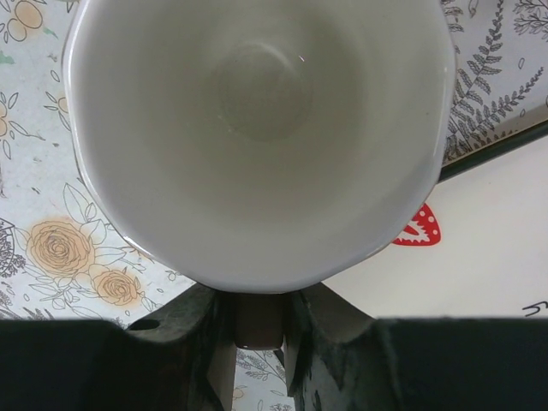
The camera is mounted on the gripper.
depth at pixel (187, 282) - 9.2 in
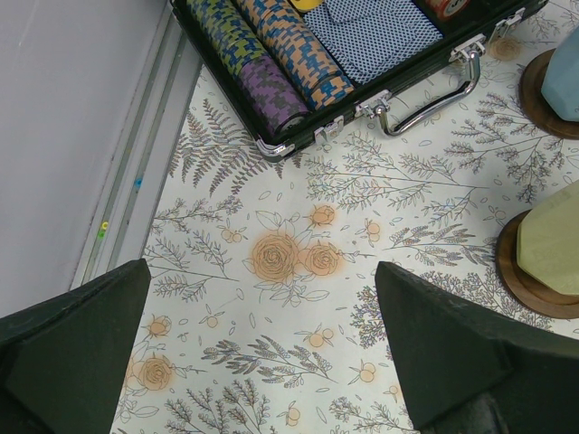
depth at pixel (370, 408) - 12.0 in
